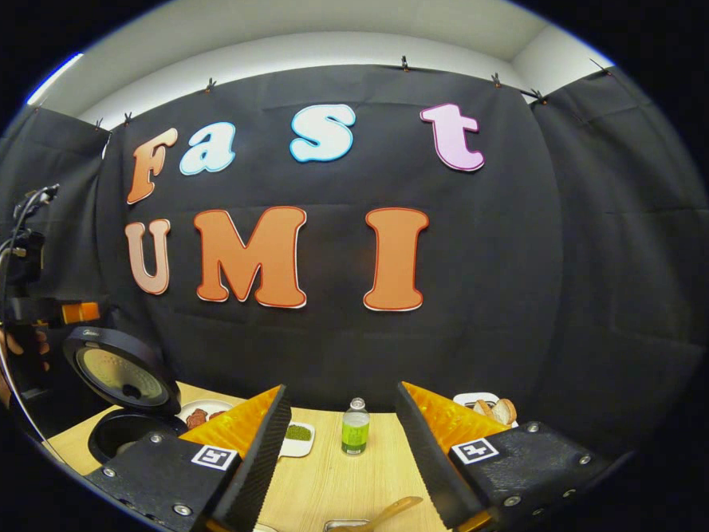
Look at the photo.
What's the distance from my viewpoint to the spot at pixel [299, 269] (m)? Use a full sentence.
The depth of the spot at pixel [299, 269] is 0.680 m.
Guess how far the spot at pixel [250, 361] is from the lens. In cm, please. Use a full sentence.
Looking through the camera, the spot at pixel [250, 361] is about 70.2 cm away.
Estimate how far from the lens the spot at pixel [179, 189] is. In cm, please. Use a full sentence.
From where the picture was taken, the spot at pixel [179, 189] is about 67.2 cm away.
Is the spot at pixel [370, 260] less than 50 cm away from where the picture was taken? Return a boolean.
False
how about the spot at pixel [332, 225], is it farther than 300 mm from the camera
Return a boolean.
True
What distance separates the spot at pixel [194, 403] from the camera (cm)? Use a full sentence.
Relative to the camera, the spot at pixel [194, 403] sits at a depth of 55.5 cm.
